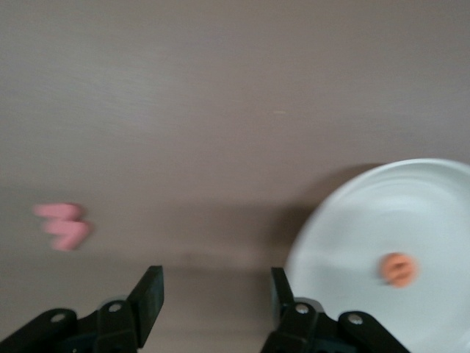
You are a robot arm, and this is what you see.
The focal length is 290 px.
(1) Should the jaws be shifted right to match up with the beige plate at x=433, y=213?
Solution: yes
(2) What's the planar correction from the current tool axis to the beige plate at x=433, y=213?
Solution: 170 mm right, 23 mm up
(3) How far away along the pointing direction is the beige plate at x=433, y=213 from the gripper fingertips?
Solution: 64 mm
